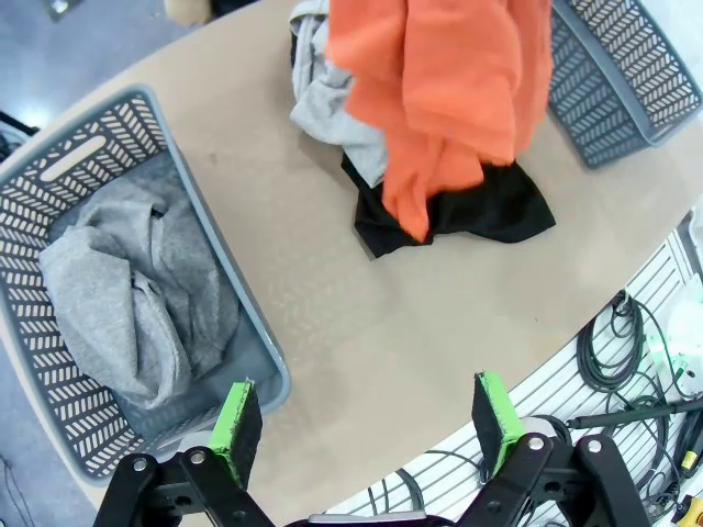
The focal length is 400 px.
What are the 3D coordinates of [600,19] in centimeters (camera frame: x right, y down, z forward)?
(41.0, -40.3, 47.2)

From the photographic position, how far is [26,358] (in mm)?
263

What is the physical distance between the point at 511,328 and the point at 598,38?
0.516 meters

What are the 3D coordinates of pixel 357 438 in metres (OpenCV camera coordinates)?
(0.007, 0.190, 0.407)

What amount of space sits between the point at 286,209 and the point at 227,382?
0.196m

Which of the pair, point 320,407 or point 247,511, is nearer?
point 247,511

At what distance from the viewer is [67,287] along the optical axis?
29.6 cm

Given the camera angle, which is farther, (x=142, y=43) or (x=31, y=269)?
(x=142, y=43)

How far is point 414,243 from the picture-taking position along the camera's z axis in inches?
16.84

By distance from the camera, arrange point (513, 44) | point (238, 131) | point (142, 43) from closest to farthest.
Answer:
point (513, 44) < point (238, 131) < point (142, 43)

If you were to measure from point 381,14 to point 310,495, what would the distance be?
455 mm

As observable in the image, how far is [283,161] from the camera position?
431 millimetres

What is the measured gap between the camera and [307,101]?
39.6 cm

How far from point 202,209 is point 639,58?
2.164 feet

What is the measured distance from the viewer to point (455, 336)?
0.430 metres

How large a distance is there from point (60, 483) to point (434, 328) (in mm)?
1611

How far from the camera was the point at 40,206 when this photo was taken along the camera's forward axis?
347mm

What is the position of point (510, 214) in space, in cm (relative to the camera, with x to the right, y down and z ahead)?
(18.6, -5.8, 43.9)

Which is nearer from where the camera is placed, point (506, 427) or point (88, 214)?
point (506, 427)

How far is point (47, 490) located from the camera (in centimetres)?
107.5

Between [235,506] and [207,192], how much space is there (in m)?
0.393

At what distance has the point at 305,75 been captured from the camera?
396mm

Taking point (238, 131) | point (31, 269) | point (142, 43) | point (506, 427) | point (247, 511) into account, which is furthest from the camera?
point (142, 43)
